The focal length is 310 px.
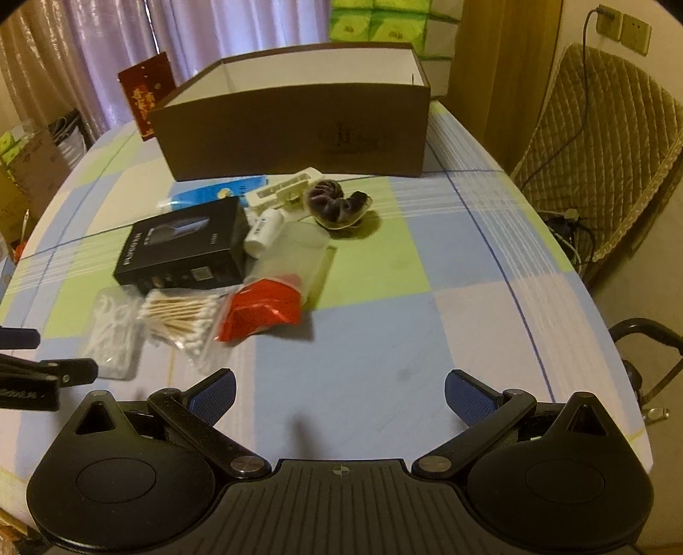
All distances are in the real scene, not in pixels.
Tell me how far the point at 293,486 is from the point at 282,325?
20.7cm

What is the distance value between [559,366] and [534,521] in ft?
0.749

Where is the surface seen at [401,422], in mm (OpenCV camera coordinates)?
(41, 86, 202)

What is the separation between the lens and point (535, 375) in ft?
0.690

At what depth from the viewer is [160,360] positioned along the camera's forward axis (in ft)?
0.784

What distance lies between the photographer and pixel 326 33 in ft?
3.546

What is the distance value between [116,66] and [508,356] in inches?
72.00

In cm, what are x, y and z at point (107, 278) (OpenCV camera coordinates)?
(-27.7, -2.0, 30.4)

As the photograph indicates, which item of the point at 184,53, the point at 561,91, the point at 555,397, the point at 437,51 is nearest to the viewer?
the point at 555,397

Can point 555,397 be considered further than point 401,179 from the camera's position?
No

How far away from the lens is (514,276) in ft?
0.876

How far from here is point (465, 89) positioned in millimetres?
677

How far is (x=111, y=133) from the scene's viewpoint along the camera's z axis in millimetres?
586

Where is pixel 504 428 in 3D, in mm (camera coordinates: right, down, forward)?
(41, 33, 67)

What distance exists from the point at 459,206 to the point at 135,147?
2.019 ft

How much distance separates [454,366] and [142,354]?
263 millimetres

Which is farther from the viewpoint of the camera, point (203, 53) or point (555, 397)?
point (203, 53)

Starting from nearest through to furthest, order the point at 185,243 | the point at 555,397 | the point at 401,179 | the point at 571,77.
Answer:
the point at 555,397 → the point at 185,243 → the point at 401,179 → the point at 571,77

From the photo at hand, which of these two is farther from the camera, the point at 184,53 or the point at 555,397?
the point at 184,53

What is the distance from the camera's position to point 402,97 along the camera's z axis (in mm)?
273

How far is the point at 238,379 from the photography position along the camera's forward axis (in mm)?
228

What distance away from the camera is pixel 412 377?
0.221m

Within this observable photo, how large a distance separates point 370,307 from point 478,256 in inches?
4.70
